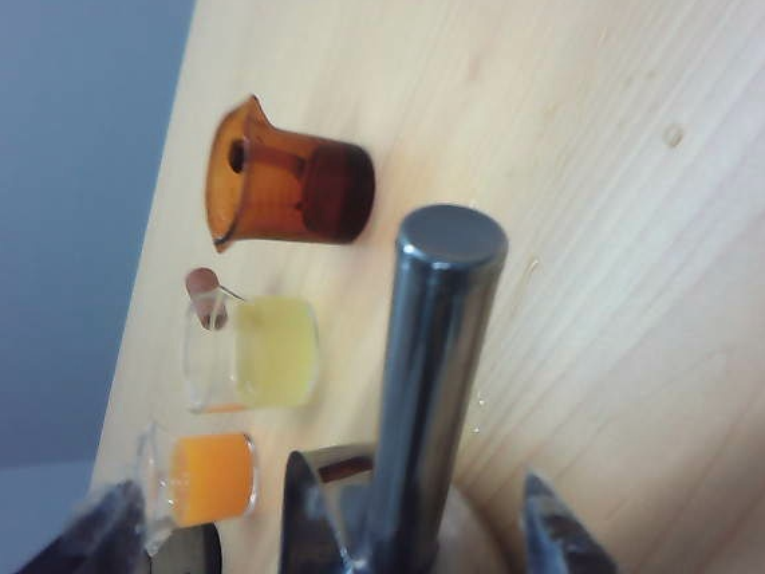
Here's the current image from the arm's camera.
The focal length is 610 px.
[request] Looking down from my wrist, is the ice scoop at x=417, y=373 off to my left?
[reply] no
